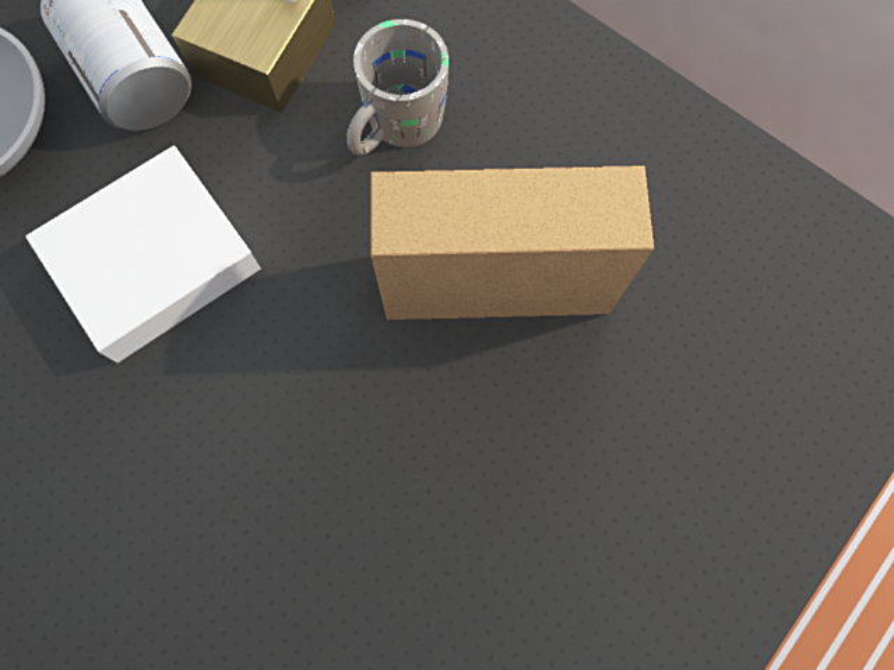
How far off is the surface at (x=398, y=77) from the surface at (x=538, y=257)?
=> 24.8 cm
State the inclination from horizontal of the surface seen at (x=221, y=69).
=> 90°
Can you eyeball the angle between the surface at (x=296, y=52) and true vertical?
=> 0°
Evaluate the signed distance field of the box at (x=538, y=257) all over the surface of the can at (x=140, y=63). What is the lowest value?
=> 20.5 cm
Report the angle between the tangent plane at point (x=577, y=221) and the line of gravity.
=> 90°
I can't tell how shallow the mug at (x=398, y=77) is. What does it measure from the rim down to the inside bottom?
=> 6.8 cm
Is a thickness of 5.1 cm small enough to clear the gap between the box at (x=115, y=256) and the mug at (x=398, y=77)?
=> yes
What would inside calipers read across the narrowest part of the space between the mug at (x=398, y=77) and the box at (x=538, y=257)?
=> 7.1 cm
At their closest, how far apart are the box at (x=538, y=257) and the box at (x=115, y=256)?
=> 9.8 cm
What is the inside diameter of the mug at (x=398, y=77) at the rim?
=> 6.1 cm
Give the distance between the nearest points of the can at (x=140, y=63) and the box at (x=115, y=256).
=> 4.4 cm
